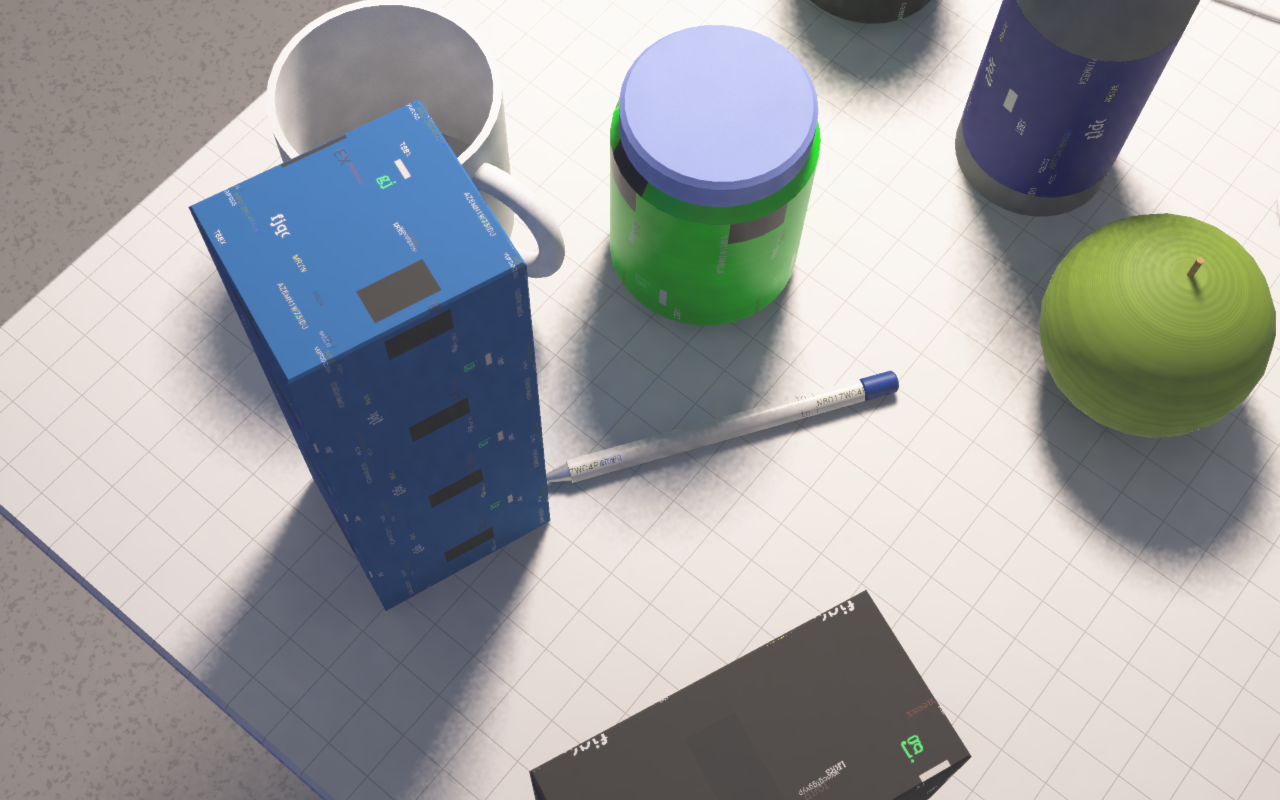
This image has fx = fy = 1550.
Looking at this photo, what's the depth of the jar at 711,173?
20.9in.
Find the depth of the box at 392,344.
16.0in.
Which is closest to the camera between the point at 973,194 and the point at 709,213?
The point at 709,213.
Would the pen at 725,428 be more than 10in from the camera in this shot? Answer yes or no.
Yes.
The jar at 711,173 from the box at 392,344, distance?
6.6in.
